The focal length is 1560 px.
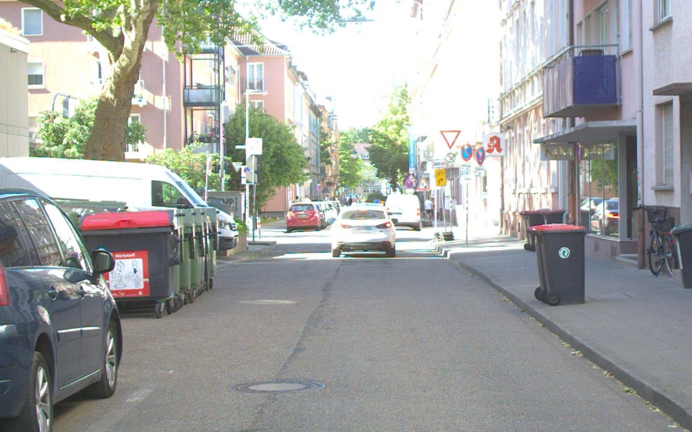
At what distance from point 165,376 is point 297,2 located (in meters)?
41.6

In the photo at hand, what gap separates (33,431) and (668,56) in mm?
19624

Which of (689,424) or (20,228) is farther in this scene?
(689,424)

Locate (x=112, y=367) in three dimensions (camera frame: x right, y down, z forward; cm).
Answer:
(-177, 114, 1183)

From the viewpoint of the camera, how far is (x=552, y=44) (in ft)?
149

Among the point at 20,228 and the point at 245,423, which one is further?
the point at 245,423

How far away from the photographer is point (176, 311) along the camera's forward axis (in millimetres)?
21028

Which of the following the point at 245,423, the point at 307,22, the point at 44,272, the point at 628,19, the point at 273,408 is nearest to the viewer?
the point at 44,272

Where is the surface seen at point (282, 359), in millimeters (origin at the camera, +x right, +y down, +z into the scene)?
(-604, 1355, 14765)

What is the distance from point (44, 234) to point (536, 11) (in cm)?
4127

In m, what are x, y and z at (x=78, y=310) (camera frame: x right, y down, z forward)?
(-1.73, 0.61, 10.11)

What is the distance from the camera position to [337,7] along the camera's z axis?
55.8 meters

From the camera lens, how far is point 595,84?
3051cm

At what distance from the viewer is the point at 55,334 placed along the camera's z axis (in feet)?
30.7

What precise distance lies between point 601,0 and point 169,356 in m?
22.0

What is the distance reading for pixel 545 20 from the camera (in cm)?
4756

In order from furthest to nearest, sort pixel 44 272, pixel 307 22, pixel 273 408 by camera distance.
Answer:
pixel 307 22 > pixel 273 408 > pixel 44 272

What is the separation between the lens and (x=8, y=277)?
906 centimetres

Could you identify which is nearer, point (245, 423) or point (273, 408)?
point (245, 423)

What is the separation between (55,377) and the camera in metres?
9.63

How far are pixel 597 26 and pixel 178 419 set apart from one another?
26266 millimetres

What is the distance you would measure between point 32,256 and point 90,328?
1.17 meters

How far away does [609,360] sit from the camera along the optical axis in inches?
574
